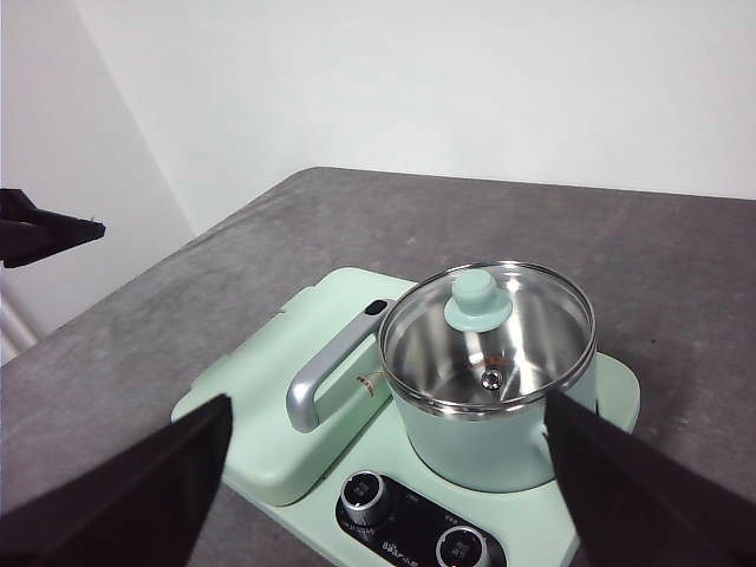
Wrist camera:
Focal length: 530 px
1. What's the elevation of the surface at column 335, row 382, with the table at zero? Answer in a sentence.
Its height is 0.103 meters.
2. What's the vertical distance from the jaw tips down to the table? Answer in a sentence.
The drop is 0.311 meters.
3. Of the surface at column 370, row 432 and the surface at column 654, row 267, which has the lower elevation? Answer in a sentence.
The surface at column 654, row 267 is lower.
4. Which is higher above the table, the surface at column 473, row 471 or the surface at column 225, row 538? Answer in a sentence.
It's the surface at column 473, row 471.
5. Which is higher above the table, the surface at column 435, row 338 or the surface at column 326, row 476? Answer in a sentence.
The surface at column 435, row 338 is higher.
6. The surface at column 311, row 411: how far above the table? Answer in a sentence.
It's 0.102 meters up.
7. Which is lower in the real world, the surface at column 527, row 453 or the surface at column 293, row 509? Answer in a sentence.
It's the surface at column 293, row 509.
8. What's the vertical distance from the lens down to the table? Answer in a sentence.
It's 0.404 meters up.
